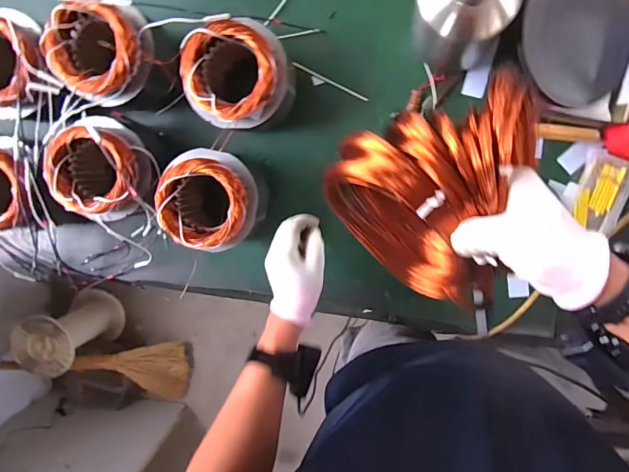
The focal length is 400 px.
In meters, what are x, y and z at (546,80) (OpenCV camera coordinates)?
(0.319, -0.213, 0.525)

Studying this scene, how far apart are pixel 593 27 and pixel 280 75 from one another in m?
0.450

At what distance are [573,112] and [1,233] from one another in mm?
874

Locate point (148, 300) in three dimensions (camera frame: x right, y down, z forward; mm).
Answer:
(-619, 239, 1542)

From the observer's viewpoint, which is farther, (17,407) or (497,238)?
(17,407)

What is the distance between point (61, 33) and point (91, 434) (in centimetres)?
137.7

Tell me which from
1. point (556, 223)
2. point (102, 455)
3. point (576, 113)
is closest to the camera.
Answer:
point (556, 223)

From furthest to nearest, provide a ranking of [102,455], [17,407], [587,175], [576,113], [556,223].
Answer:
1. [17,407]
2. [102,455]
3. [587,175]
4. [576,113]
5. [556,223]

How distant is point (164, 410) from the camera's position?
160.4 cm

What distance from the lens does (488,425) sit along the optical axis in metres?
0.314

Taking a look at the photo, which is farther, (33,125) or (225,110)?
(33,125)

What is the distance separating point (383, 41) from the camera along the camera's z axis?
64.1 centimetres

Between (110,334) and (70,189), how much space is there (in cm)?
120.3

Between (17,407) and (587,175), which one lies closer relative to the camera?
(587,175)

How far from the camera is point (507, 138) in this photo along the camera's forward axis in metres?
0.282

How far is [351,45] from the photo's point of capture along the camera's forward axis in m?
0.648

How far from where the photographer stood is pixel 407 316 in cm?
67.5

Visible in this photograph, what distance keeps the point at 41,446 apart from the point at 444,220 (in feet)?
5.274

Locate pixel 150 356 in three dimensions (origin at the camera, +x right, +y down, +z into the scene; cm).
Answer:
(-62.1, 45.5, 157.0)

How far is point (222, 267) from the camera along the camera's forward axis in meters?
0.722

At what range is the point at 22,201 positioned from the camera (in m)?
0.611

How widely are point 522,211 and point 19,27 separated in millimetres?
701

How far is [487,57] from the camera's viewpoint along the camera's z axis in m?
0.589
